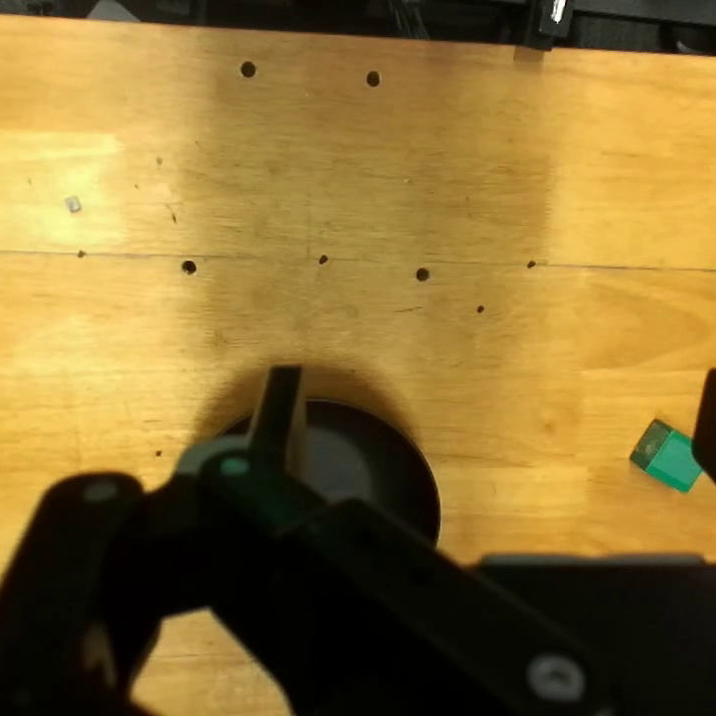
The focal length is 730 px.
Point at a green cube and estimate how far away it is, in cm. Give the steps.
Pixel: (663, 448)
Edge pixels: (657, 478), (683, 433)
Apparent size = sqrt((683 - 657)**2 + (478 - 433)**2) = 52 px
Physical size ~ 3.8 cm
Distance from the camera = focal length * physical size / apparent size = 730 * 3.8 / 52 = 53.3 cm
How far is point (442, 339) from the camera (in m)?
0.52
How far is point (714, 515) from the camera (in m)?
0.57
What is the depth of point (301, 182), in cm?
48.9
